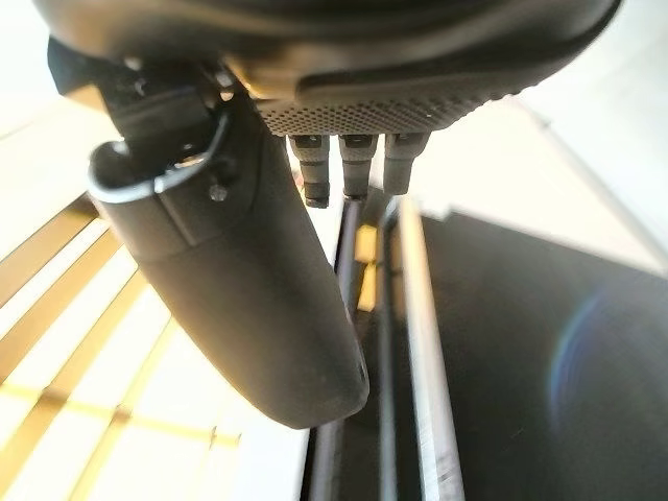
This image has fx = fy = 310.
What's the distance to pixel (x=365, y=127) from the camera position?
7.4 cm

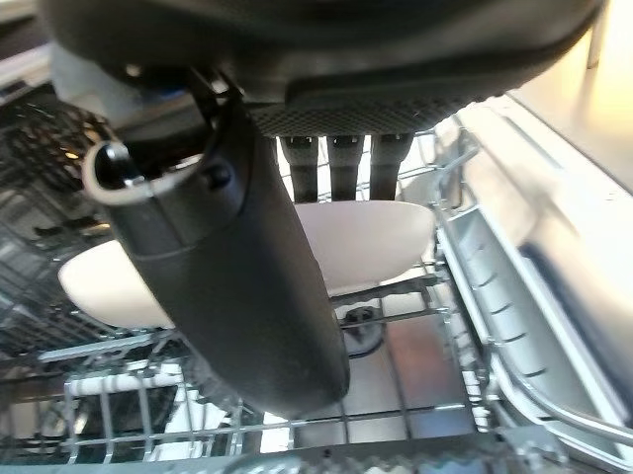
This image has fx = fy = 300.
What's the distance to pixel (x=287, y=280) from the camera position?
6.7 cm

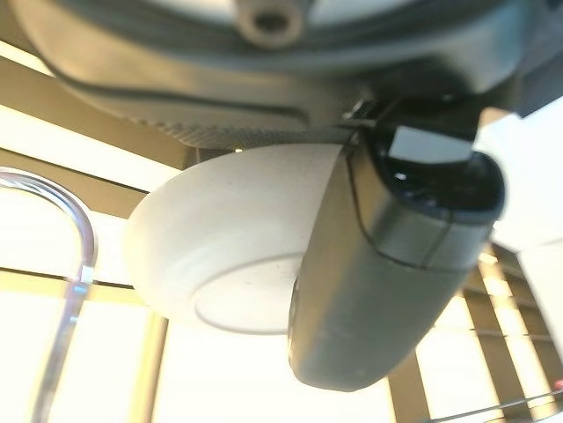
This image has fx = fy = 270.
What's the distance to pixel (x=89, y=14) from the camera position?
3.7 cm

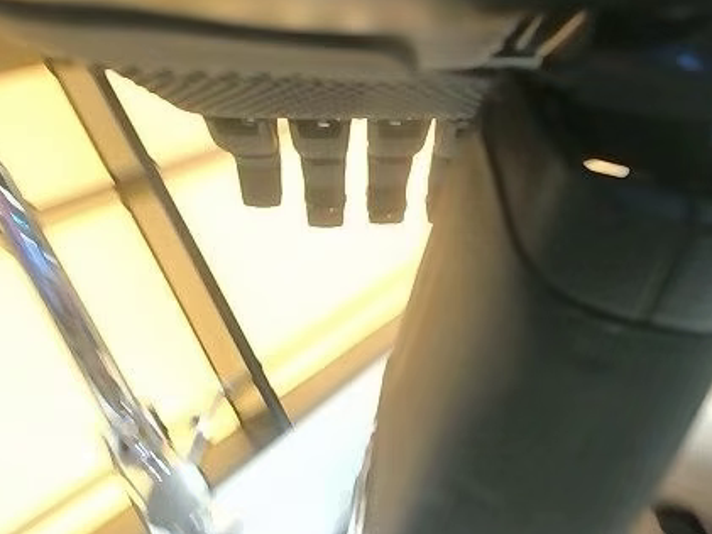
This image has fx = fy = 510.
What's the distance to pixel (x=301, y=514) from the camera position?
39.4 cm

